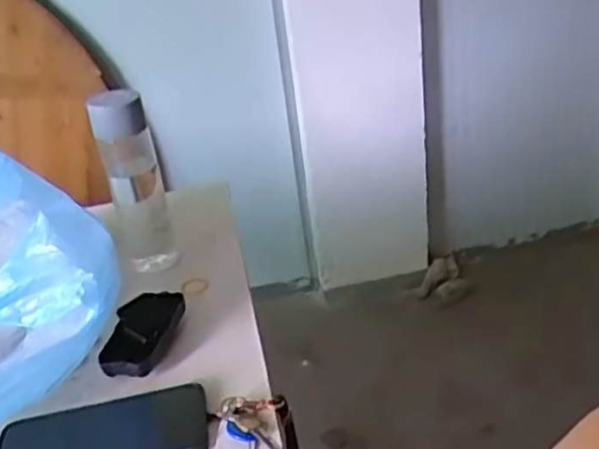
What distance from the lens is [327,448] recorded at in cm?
132.4

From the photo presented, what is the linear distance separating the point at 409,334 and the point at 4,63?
44.49 inches

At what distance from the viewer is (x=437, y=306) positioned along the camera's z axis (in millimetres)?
1752

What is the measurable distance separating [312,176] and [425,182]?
0.329 metres

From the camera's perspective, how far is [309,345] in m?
1.655

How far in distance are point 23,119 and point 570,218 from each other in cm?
141.5

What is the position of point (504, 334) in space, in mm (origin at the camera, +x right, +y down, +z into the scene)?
(538, 287, 1742)

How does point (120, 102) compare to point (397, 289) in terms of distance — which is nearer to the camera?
point (120, 102)

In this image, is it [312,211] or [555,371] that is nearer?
[555,371]

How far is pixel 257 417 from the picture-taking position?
21.25 inches

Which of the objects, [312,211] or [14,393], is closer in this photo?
[14,393]

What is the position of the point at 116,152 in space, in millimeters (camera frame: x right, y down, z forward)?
(-188, -73, 700)

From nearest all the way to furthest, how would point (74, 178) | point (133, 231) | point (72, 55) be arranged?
point (133, 231)
point (72, 55)
point (74, 178)

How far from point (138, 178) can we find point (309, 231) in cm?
140.8

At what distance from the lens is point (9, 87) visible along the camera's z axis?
1466 mm

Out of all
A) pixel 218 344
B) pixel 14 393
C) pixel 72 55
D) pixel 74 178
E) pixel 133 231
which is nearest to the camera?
pixel 14 393

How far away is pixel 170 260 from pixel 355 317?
1.007m

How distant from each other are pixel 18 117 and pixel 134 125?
0.901m

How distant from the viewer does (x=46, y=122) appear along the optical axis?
1.514 m

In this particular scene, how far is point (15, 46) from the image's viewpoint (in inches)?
56.08

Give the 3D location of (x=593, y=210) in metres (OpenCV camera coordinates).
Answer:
(0.816, -0.040, 1.838)

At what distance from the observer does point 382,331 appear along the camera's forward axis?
5.642 feet

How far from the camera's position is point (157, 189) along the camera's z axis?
0.734 m
